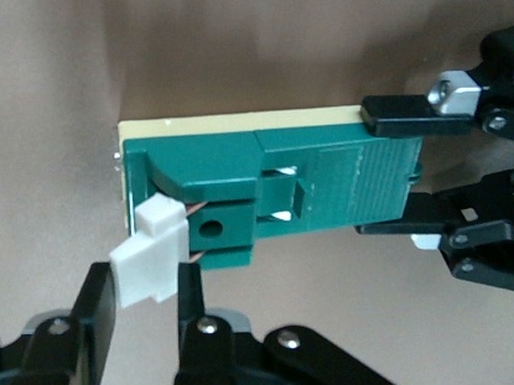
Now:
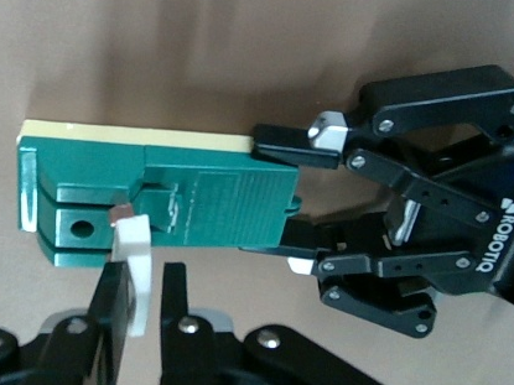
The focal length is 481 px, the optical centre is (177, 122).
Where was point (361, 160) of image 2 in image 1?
[500, 121]
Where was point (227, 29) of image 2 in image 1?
out of view
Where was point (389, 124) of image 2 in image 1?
out of view
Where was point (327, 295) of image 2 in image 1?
[459, 268]
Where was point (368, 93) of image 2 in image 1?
[499, 45]
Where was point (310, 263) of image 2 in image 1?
[436, 237]
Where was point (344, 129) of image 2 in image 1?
[476, 89]
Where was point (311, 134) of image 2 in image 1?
[433, 99]
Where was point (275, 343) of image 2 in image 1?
on the gripper
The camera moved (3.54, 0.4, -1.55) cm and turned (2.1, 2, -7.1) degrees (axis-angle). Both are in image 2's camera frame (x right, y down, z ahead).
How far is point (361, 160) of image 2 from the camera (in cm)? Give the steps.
In image 1: (500, 121)
Lens distortion: small
With the camera's turn undone = (500, 121) rotated by (-2.1, -2, 7.1) degrees = (473, 177)
Parallax in x = 473 - 361 = 112 px
Pixels from centre = 473 - 177 = 296 px
Depth = (focal length · move right - pixels from centre · move ahead) / parallax = (481 · 3.54 - 296 · (-1.55)) / 112 = (1702.74 - (-458.8)) / 112 = 2161.54 / 112 = 19.3 cm
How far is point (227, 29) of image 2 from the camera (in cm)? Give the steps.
In image 1: out of view, so can't triangulate
Depth ≈ 19.7 cm
